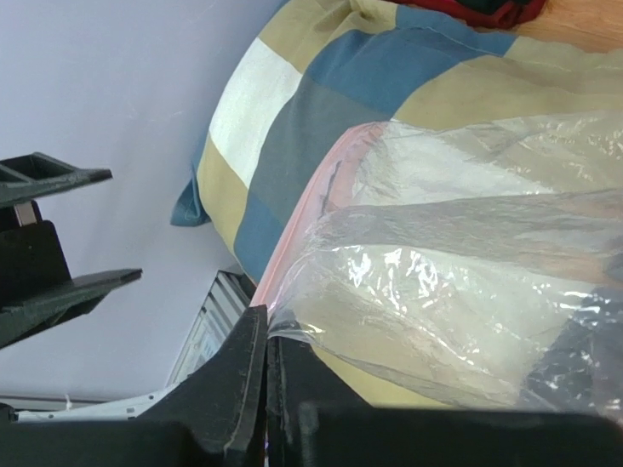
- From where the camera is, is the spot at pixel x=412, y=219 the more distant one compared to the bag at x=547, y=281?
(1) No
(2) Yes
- (2)
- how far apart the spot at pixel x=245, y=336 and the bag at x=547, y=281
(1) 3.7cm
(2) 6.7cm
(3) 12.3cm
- (3)
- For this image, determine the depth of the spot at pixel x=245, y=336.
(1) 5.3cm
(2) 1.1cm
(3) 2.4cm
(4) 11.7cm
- (4)
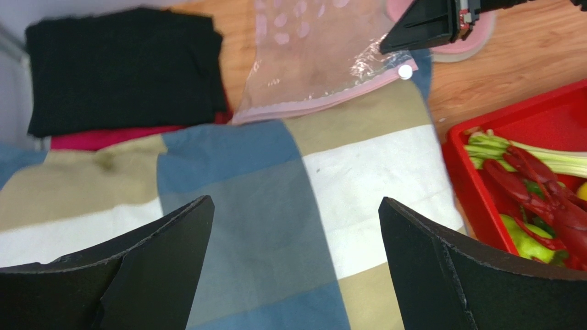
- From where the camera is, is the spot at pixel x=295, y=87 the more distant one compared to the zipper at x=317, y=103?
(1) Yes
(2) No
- (1)
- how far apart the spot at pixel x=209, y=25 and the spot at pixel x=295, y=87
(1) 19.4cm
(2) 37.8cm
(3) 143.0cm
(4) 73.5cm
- (1)
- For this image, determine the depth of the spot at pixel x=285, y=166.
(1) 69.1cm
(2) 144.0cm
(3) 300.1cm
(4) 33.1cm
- (4)
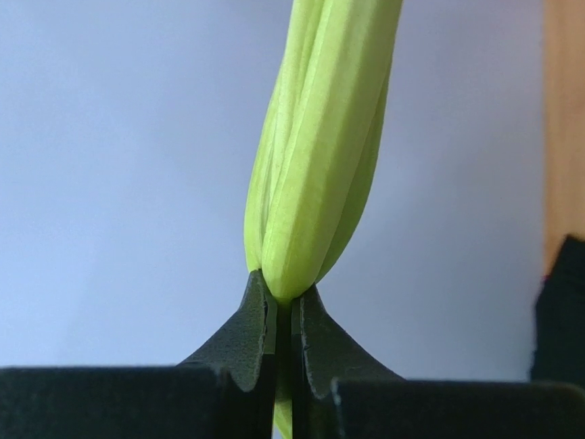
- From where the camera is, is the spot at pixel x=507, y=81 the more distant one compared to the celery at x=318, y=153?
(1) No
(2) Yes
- (2)
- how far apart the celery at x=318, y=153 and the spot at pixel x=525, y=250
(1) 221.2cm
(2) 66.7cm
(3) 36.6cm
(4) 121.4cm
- (2)
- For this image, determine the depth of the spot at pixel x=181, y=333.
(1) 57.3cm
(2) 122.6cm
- (1)
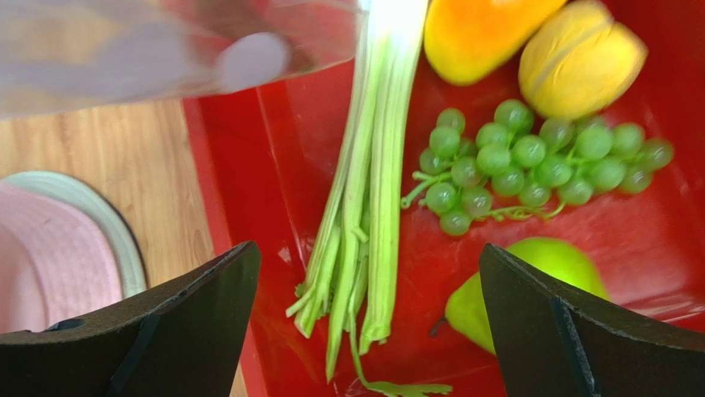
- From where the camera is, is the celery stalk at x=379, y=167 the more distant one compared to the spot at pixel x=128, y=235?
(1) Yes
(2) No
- (2)
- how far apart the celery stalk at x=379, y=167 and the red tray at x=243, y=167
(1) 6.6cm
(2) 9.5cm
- (2)
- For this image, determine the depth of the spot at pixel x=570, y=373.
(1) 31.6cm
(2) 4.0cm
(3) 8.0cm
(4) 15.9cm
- (3)
